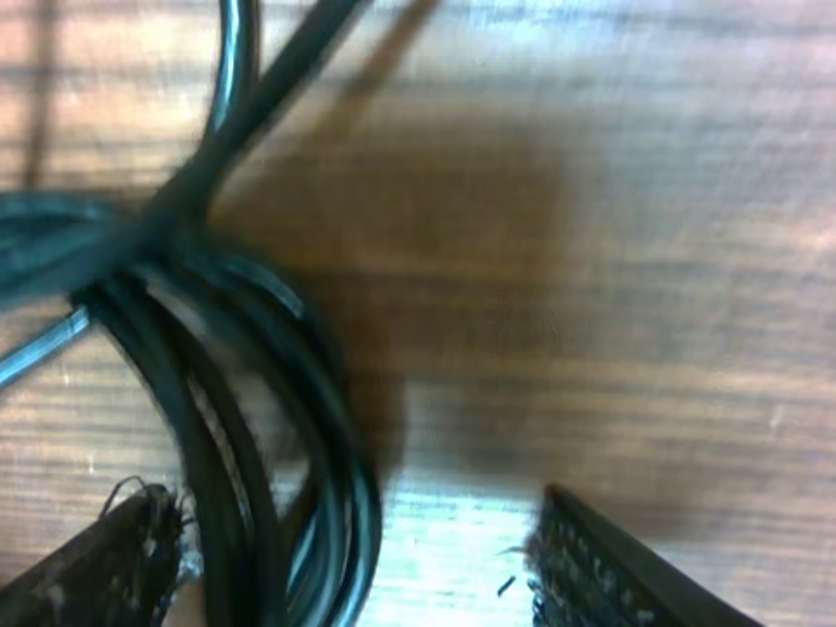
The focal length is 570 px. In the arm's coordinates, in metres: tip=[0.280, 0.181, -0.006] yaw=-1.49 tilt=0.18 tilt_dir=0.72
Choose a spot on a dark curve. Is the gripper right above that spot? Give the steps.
Dark curve: at (21, 246)
Spot straight below the gripper: (368, 508)
Error right in the picture ~ -0.059 m
Error up in the picture ~ 0.044 m
Picture right, in the arm's axes = (cos(yaw), sin(yaw)) = (cos(-1.49), sin(-1.49)) = (0.081, -0.997)
Picture up, in the arm's axes = (-sin(yaw), cos(yaw)) = (0.997, 0.081)
Move = error right * picture right + error up * picture up = -0.059 * (0.081, -0.997) + 0.044 * (0.997, 0.081) = (0.039, 0.062) m
Target = tip + move = (0.280, 0.181) + (0.039, 0.062) = (0.319, 0.243) m
Length of the move = sqrt(0.039**2 + 0.062**2) = 0.073 m
Lined up (within 0.02 m)? 0.073 >= 0.02, so no
